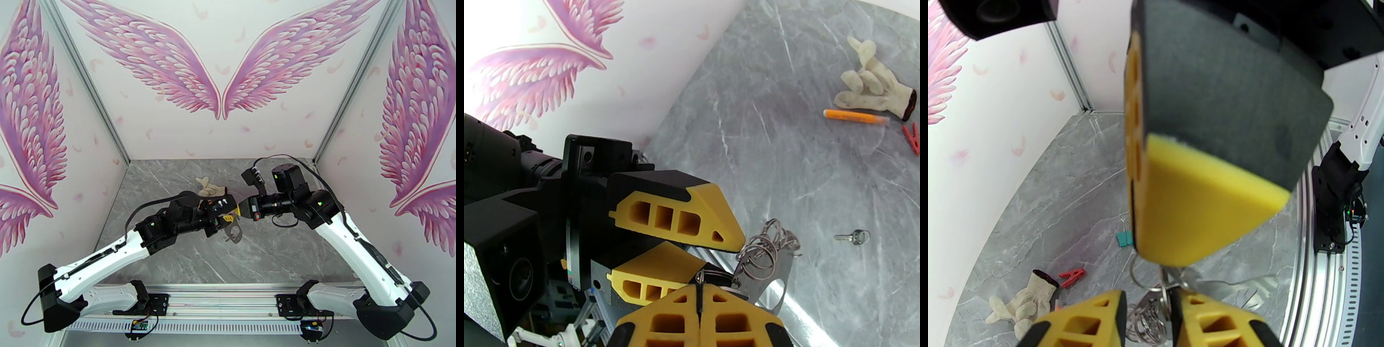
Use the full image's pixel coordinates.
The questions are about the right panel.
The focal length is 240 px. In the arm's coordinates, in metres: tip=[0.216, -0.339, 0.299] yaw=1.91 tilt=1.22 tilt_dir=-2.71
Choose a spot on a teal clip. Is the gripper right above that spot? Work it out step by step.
Teal clip: at (1124, 237)
Where the gripper would land: (1195, 334)
Error right in the picture ≈ -0.116 m
Error up in the picture ≈ 0.185 m
Picture right, in the arm's axes = (cos(yaw), sin(yaw)) = (cos(1.91), sin(1.91)) = (-0.333, 0.943)
Picture up, in the arm's axes = (-sin(yaw), cos(yaw)) = (-0.943, -0.333)
Move = error right · picture right + error up · picture up = -0.116 · (-0.333, 0.943) + 0.185 · (-0.943, -0.333) = (-0.136, -0.171) m
Target = tip + move = (0.216, -0.339) + (-0.136, -0.171) = (0.080, -0.510) m
Distance to move = √((-0.136)² + (-0.171)²) = 0.218 m
Lined up (within 0.02 m)? 0.218 ≥ 0.02, so no
